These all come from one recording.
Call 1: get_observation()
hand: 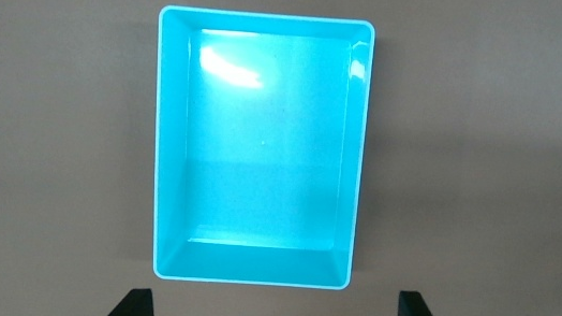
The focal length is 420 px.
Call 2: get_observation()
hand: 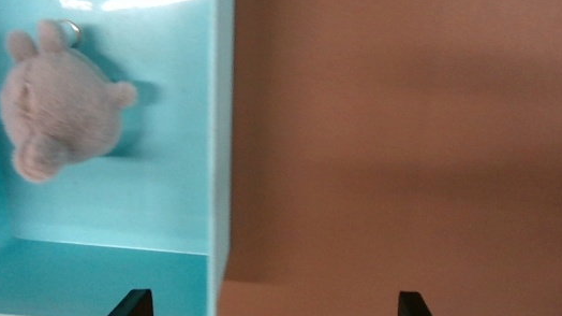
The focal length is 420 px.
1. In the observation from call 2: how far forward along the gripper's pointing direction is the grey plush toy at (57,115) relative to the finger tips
around 0.161 m
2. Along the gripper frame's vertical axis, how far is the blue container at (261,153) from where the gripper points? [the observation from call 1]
up: 0.029 m
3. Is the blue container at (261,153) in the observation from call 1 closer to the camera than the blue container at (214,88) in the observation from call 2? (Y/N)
N
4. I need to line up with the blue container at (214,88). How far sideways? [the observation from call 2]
left: 0.045 m
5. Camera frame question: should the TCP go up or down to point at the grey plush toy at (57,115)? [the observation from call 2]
up
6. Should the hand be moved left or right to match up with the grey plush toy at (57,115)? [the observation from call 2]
left
